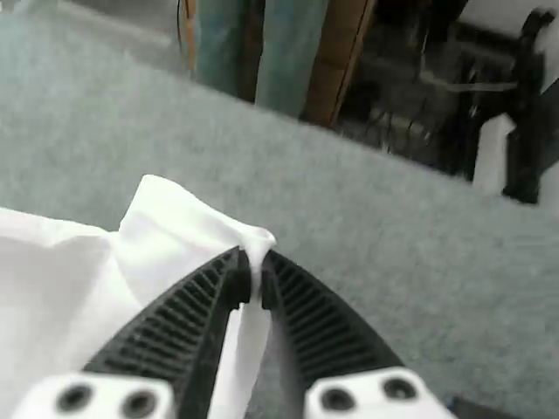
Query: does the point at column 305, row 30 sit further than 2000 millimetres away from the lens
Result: Nope
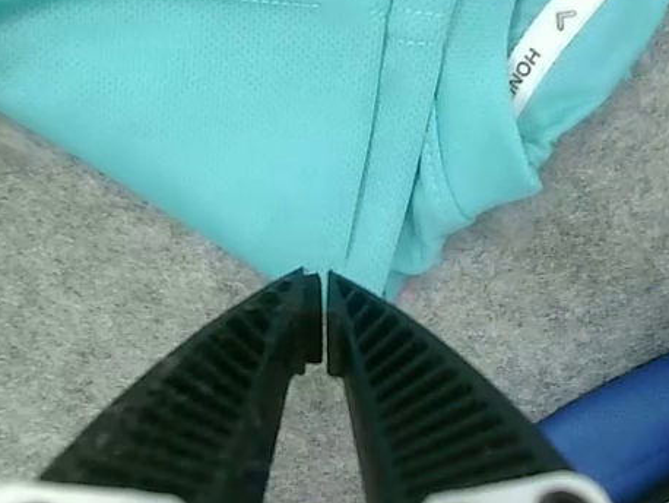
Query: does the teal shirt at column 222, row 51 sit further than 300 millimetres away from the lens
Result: Nope
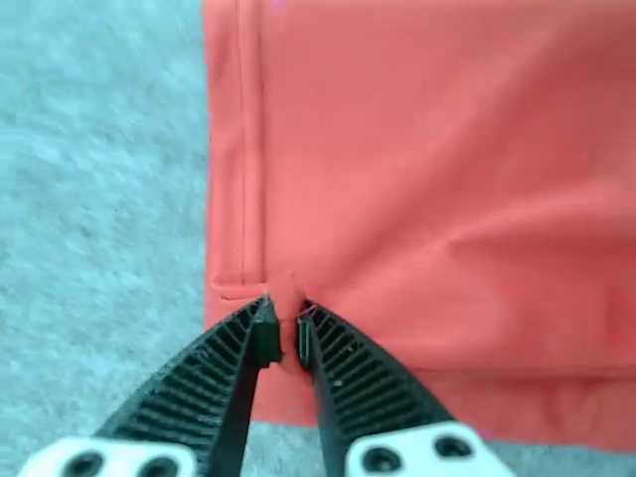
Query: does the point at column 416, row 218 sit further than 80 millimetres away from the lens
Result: Yep
